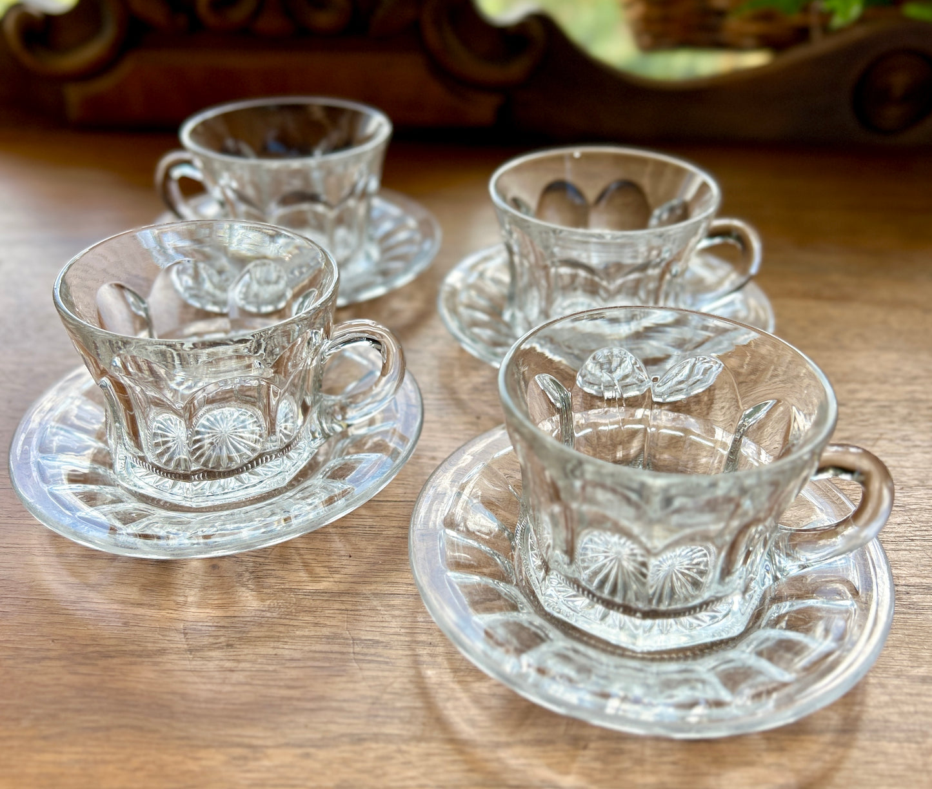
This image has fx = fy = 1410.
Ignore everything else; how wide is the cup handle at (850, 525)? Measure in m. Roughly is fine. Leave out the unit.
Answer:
0.02
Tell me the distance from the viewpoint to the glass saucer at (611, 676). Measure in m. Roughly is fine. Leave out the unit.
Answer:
0.37
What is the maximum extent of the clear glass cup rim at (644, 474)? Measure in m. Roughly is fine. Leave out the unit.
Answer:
0.09
